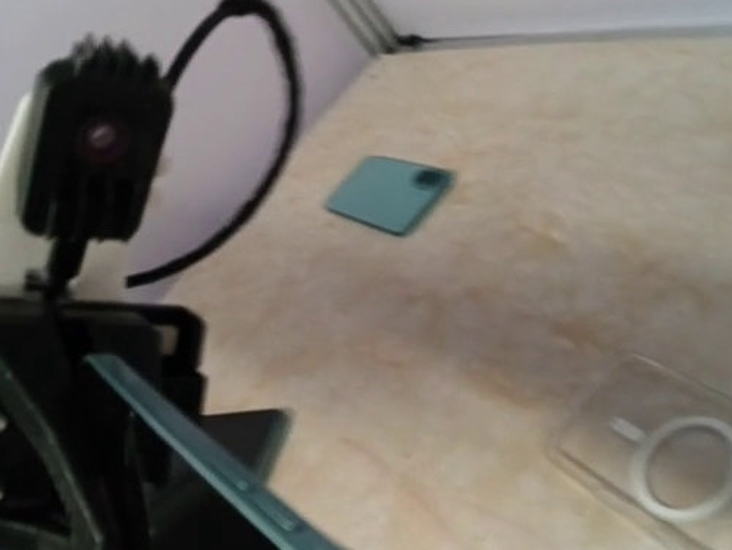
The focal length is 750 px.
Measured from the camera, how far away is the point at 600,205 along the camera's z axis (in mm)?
497

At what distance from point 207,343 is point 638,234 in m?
0.414

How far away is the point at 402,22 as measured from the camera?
0.914 meters

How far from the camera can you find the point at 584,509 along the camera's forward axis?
0.355 m

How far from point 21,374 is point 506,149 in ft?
1.632

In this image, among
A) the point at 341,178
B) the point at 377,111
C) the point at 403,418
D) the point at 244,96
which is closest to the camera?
the point at 403,418

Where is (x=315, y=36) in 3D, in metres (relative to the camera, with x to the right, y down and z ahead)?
(-0.063, -0.304, 0.929)

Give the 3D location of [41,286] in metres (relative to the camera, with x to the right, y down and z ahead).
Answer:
(-0.103, 0.003, 0.227)

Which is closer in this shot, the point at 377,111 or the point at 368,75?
the point at 377,111

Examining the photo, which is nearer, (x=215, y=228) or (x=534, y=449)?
(x=534, y=449)

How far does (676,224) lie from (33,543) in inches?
15.60

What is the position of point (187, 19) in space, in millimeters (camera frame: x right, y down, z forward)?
(-207, -298, 836)

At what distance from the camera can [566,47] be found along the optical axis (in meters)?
0.660

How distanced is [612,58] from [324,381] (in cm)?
35.8

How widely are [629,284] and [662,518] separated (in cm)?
15.3

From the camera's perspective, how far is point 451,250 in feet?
1.851

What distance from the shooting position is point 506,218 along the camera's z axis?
550 mm

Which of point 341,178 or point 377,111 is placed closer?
point 341,178

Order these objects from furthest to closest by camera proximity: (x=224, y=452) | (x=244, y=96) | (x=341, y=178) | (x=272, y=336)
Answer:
(x=244, y=96)
(x=341, y=178)
(x=272, y=336)
(x=224, y=452)

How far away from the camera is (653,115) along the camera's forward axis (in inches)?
20.61

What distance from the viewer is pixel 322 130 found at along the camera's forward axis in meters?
0.877

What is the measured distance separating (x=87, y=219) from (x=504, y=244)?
375 millimetres

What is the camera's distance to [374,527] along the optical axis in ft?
1.408
